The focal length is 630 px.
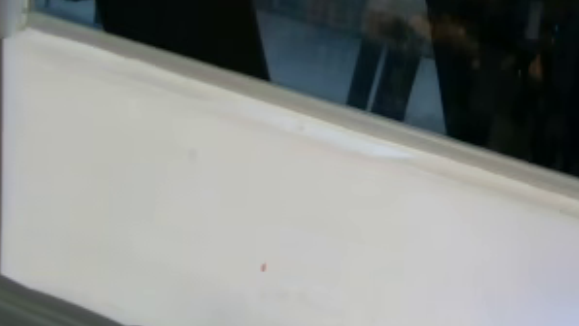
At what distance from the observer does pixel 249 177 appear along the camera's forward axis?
0.73 metres

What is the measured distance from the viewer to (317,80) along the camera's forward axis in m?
0.70

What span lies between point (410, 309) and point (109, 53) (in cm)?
44.4

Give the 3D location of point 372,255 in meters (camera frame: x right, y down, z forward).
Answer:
(0.095, 0.105, 0.718)

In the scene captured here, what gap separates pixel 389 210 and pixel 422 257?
2.61 inches

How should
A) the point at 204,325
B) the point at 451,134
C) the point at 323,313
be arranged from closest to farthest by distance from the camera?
1. the point at 451,134
2. the point at 323,313
3. the point at 204,325

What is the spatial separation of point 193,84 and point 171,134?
0.07 m

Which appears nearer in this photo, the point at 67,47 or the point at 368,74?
the point at 368,74

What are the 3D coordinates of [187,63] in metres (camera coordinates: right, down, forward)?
(-0.110, -0.112, 0.733)

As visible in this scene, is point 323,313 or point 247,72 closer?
point 247,72

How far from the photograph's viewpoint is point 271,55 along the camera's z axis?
2.321 ft

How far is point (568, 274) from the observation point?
0.65 meters

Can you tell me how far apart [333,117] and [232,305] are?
0.28m

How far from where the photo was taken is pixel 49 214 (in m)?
0.83

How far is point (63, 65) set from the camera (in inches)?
29.49

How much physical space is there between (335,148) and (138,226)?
26.9 cm

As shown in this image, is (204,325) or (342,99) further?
(204,325)

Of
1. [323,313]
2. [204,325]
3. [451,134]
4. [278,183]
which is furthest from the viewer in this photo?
[204,325]

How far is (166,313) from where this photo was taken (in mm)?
844

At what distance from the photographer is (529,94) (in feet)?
2.07

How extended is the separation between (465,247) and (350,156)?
0.16 meters

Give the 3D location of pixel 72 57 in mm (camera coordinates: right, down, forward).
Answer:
(-234, -118, 747)

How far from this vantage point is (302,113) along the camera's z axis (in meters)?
0.69
